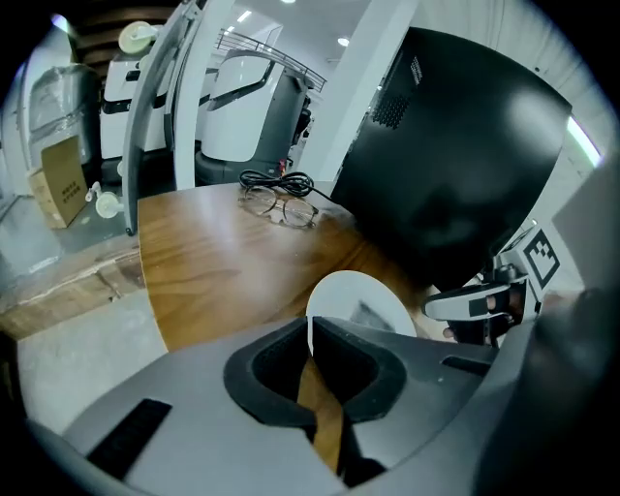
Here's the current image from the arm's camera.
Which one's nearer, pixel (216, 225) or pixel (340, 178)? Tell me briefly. Pixel (216, 225) is nearer.
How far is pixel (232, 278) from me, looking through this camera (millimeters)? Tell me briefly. It's about 141 millimetres away.
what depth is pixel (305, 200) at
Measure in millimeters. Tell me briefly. That's 339 millimetres.
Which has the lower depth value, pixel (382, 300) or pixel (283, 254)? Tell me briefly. Going with pixel (382, 300).
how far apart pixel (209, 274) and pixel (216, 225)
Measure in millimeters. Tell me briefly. I'd say 80 millimetres.
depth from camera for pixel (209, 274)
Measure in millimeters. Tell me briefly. I'd estimate 132 millimetres.
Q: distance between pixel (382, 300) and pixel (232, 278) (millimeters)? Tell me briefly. About 167 millimetres.
